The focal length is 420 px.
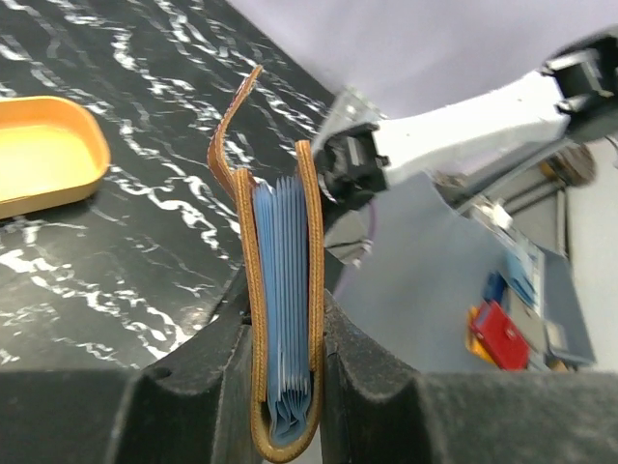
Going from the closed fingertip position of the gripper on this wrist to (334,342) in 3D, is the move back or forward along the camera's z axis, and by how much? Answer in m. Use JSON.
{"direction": "back", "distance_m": 0.060}

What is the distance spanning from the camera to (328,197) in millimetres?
520

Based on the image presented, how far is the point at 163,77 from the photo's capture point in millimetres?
546

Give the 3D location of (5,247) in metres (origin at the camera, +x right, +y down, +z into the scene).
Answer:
(-0.277, 0.014, 0.367)

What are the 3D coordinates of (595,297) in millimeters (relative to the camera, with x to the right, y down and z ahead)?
(1719, 392, 2537)

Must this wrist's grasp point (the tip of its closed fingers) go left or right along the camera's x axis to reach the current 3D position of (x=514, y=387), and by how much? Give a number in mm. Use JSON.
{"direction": "right", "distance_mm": 23}

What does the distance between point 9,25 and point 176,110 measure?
19.8cm

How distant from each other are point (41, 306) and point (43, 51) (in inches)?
11.68

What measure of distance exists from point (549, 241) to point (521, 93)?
9.440ft

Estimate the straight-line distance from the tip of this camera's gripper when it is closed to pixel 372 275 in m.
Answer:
0.486

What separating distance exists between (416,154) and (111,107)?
0.360 m

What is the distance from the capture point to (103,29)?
0.522m

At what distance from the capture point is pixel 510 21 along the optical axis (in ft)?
1.985

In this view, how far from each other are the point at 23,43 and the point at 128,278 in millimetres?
295

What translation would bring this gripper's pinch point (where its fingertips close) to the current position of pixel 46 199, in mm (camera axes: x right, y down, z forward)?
(-234, -49, 225)

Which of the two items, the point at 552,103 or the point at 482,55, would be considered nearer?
the point at 552,103

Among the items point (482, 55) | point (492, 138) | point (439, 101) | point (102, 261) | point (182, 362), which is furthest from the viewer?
point (439, 101)

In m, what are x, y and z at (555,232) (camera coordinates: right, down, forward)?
(1.771, 0.004, 3.036)

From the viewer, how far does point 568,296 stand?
2.438 meters

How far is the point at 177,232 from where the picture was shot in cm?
47.1

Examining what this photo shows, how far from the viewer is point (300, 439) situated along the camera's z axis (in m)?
0.096

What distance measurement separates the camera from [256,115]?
0.616 meters

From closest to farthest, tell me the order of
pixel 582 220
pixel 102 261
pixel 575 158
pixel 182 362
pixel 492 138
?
pixel 182 362 → pixel 102 261 → pixel 492 138 → pixel 575 158 → pixel 582 220

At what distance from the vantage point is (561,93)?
0.438 meters

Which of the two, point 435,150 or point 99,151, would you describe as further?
point 435,150

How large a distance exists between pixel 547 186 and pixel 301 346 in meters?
2.146

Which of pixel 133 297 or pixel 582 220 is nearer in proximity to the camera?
pixel 133 297
